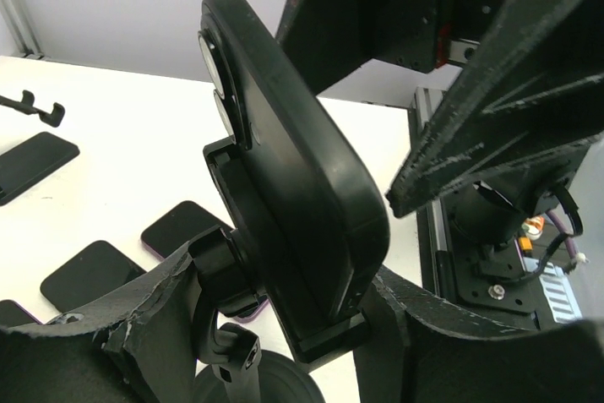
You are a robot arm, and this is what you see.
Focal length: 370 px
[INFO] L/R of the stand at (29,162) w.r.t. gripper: left
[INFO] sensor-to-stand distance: 44.0 cm
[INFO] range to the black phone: 6.4 cm
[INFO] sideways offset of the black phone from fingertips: right: 0.5 cm
